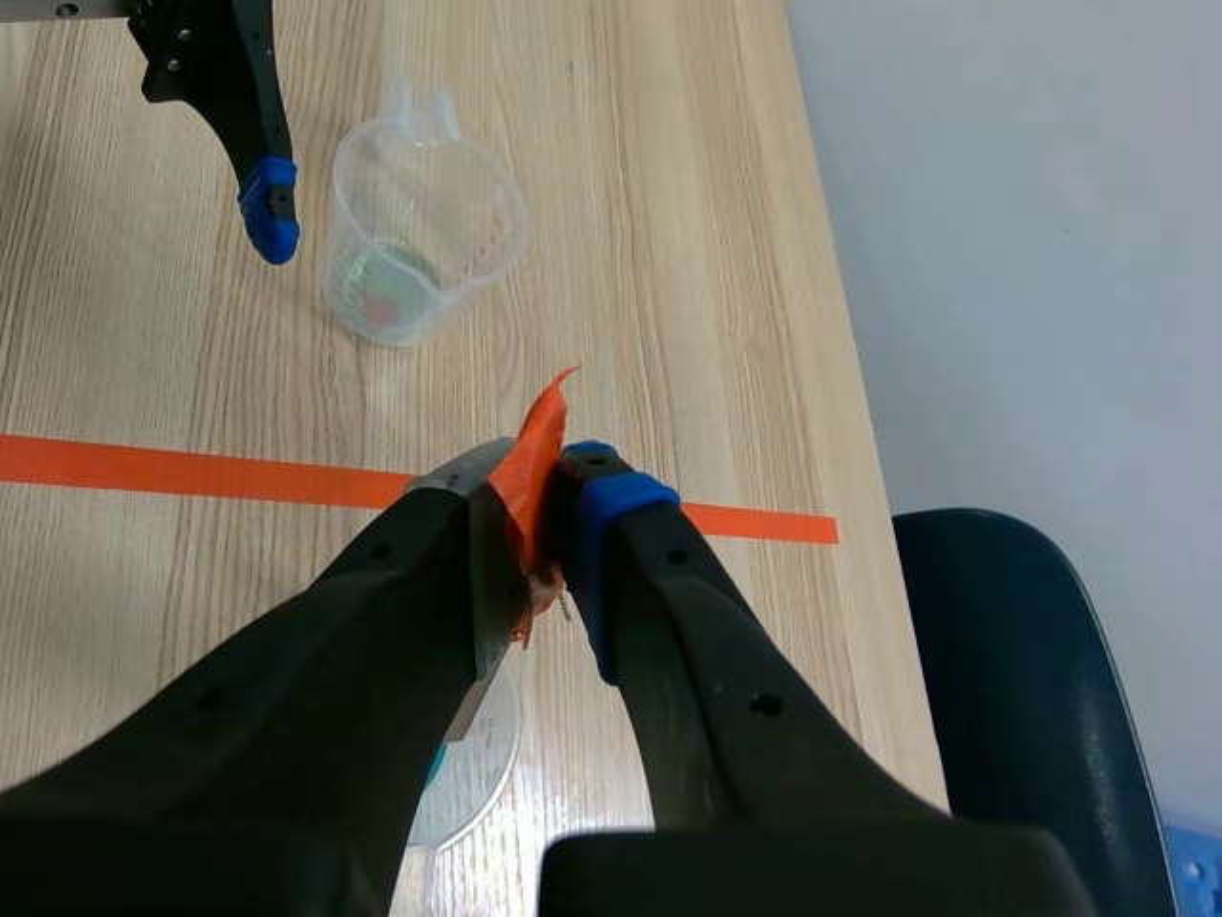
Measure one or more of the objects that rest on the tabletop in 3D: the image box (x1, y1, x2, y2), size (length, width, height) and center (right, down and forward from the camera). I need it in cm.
1. clear plastic cup: [321, 80, 527, 346], [18.5, 10.8, 5.5], [-10.4, -14.8, 42.3] cm

